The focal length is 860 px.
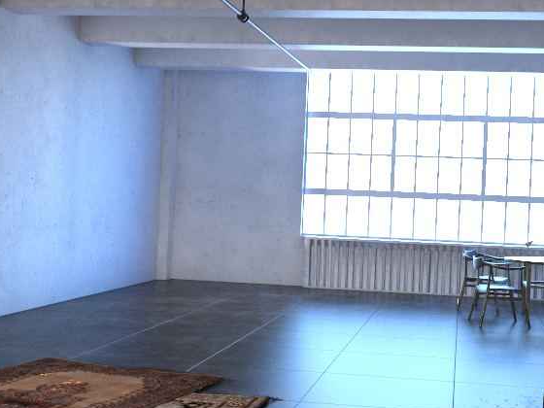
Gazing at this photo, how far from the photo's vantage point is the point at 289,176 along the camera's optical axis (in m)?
14.8

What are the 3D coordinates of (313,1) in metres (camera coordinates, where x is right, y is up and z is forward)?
(0.43, 2.13, 9.05)

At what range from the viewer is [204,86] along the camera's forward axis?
1510 centimetres

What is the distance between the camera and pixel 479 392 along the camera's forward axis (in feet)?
21.9

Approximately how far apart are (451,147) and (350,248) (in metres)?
2.40

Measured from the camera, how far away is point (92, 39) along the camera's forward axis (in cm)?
1171

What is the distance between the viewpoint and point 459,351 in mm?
8588

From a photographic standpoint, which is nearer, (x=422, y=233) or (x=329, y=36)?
(x=329, y=36)

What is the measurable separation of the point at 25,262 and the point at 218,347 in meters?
3.34

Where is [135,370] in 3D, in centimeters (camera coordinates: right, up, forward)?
(-111, -136, 713)

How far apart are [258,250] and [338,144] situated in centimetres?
228

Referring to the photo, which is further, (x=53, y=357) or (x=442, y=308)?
(x=442, y=308)

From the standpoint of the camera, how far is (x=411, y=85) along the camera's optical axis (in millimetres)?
14423

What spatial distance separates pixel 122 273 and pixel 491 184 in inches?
242

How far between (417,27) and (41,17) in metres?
4.63

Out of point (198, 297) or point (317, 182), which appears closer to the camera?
point (198, 297)

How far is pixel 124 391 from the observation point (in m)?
6.31

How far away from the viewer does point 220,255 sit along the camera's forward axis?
15026 millimetres

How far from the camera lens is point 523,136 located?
1402cm

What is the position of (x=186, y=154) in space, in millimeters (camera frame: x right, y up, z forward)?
(-1491, 856, 15169)

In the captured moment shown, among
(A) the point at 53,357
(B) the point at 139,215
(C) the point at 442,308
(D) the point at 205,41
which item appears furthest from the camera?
(B) the point at 139,215

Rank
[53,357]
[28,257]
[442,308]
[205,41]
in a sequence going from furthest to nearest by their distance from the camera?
[442,308], [205,41], [28,257], [53,357]

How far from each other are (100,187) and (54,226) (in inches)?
57.5
